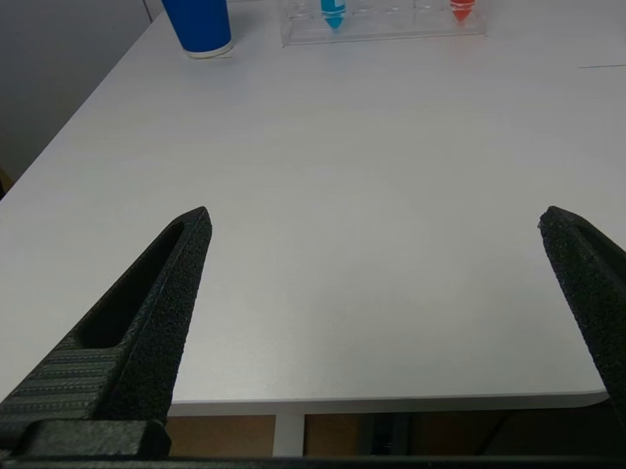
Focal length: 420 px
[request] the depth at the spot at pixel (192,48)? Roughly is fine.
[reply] approx. 50 cm
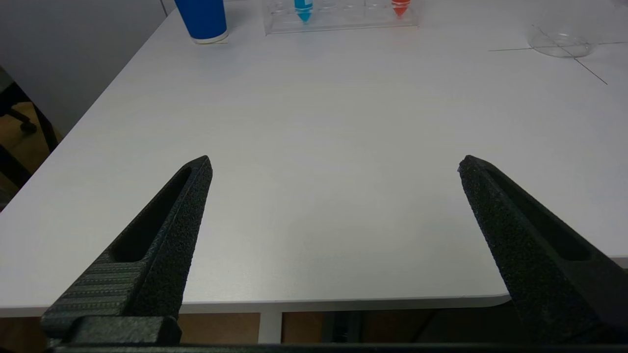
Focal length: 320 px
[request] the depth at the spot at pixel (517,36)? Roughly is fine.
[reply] approx. 44 cm
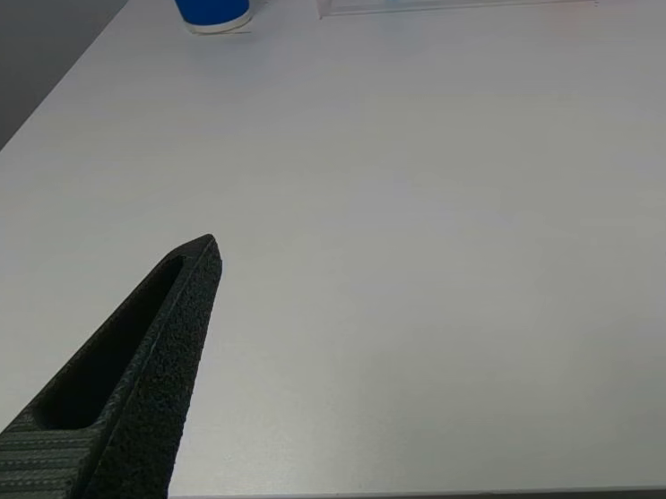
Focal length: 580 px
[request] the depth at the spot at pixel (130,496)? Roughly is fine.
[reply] approx. 8 cm
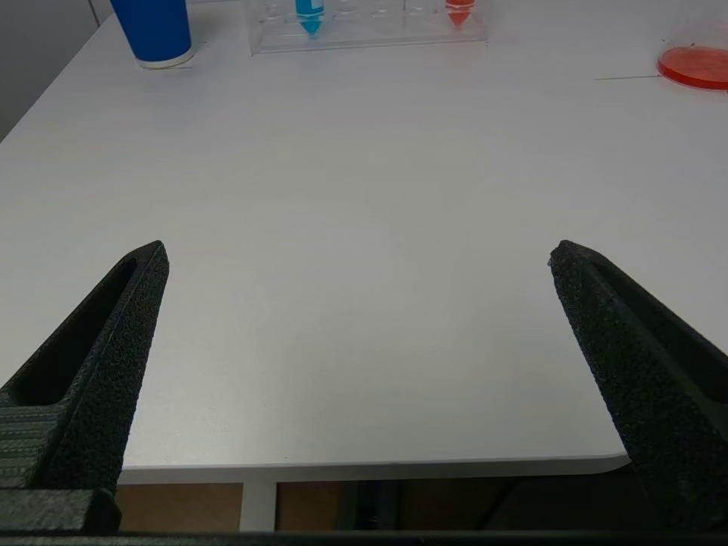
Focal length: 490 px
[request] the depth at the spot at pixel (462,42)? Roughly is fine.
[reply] approx. 50 cm
